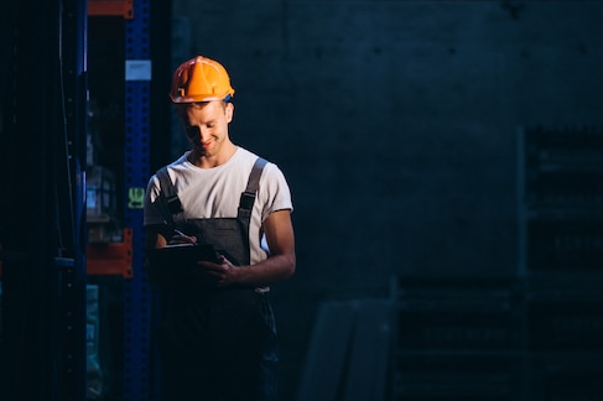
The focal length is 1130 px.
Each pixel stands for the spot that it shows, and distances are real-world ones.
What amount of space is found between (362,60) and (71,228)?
7146 mm

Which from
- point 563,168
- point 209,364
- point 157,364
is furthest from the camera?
point 563,168

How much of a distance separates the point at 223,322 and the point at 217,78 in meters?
0.99

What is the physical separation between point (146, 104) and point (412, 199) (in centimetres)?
524

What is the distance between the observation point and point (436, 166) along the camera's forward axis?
11.8m

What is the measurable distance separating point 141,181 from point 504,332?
4799mm

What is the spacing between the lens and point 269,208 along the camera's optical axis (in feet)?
14.6

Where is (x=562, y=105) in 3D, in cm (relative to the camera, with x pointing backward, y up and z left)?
(-1184, 99, -272)

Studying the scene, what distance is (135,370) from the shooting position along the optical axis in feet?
23.4

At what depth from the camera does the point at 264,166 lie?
4.44 m

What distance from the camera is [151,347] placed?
7.24m

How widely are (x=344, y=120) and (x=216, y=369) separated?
769 centimetres

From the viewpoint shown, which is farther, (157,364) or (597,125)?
(597,125)

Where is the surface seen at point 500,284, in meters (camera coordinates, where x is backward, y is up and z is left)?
(-10.66, -0.78, -1.87)

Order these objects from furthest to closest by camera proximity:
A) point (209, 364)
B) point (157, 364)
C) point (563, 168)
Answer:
point (563, 168)
point (157, 364)
point (209, 364)

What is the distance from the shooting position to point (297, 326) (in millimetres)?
11602

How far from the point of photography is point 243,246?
4.44 m

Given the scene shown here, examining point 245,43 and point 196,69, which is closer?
point 196,69

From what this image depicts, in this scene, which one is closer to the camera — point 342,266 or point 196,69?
point 196,69

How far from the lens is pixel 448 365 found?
10.5 meters

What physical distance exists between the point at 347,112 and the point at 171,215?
7.45m

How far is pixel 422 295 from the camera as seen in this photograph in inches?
417

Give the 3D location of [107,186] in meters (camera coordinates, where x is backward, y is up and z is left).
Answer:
(-7.72, 0.10, 1.32)
